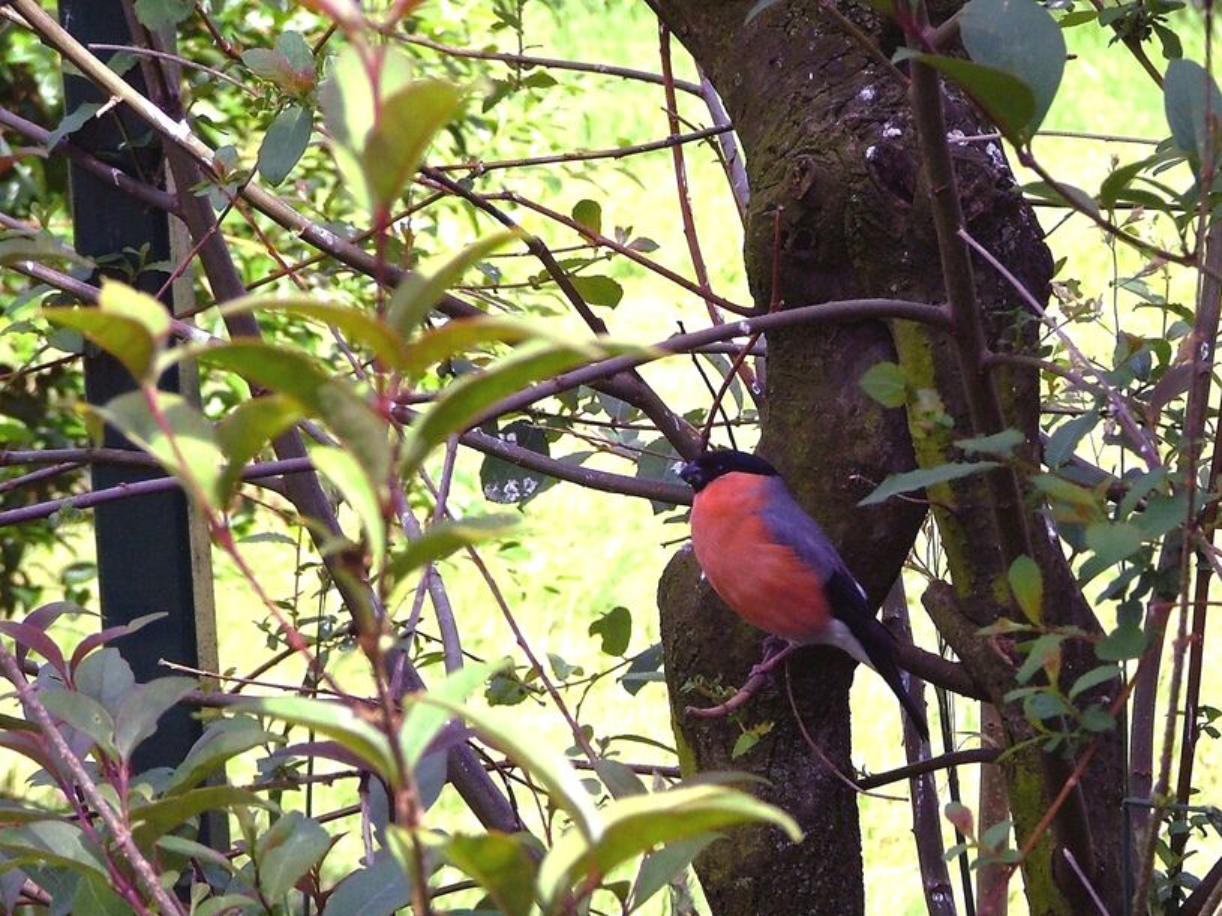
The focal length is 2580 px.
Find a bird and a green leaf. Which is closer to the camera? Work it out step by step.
Bird: at (783, 567), depth: about 105.8 cm
Green leaf: at (652, 829), depth: about 66.7 cm
Depths: 66.7 < 105.8
Answer: green leaf
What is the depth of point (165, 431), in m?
0.658
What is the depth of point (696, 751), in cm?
112.7
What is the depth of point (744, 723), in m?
1.105
